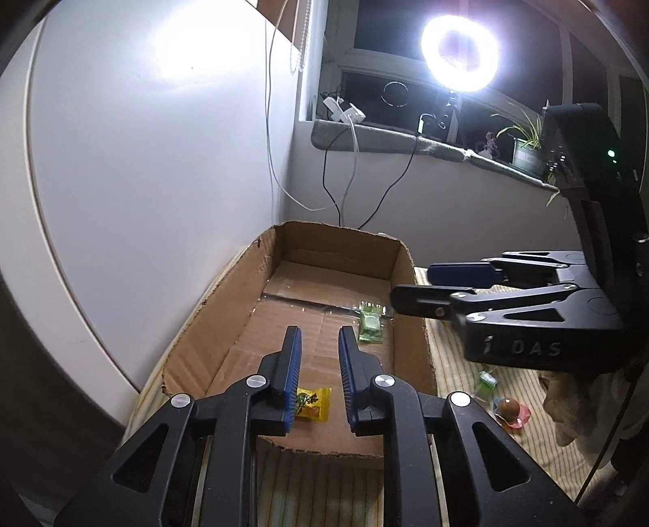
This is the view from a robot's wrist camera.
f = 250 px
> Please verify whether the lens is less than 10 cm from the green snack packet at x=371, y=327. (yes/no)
no
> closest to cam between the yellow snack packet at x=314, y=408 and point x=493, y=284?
point x=493, y=284
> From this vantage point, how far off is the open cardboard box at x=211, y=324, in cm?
18.8 cm
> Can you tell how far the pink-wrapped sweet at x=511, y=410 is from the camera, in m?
0.158 m
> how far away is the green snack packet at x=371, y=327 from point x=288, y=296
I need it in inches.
4.0 in
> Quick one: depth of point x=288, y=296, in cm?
28.6 cm
